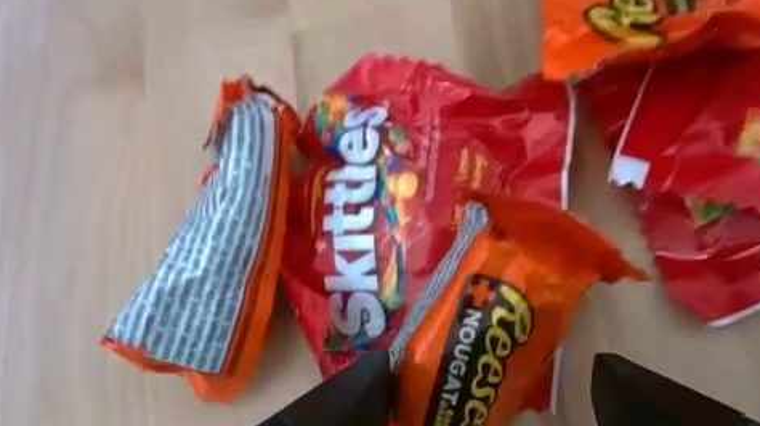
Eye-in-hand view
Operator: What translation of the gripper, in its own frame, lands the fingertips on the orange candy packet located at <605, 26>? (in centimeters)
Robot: right 2.2 centimeters, then up 7.0 centimeters, then forward 2.5 centimeters
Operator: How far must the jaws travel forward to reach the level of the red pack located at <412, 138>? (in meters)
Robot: 0.027 meters
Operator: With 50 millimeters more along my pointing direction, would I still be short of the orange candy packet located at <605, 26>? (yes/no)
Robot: no
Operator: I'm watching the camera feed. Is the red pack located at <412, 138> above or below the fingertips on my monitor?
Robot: above
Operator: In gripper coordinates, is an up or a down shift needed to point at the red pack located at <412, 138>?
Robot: up
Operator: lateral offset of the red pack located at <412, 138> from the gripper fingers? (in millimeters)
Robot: left 20 millimeters
